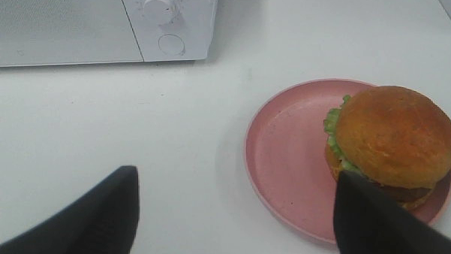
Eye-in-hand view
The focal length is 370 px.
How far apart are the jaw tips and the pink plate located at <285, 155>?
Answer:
about 30.6cm
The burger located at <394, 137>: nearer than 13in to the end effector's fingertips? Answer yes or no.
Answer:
yes
